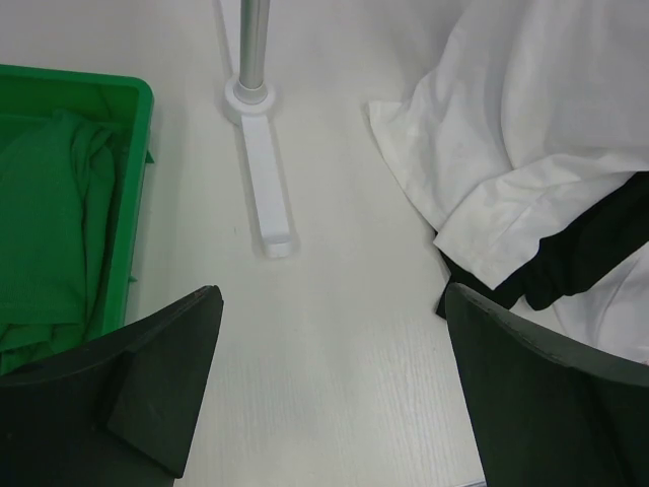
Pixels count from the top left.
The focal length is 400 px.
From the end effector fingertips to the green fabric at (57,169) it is 32.7 centimetres.
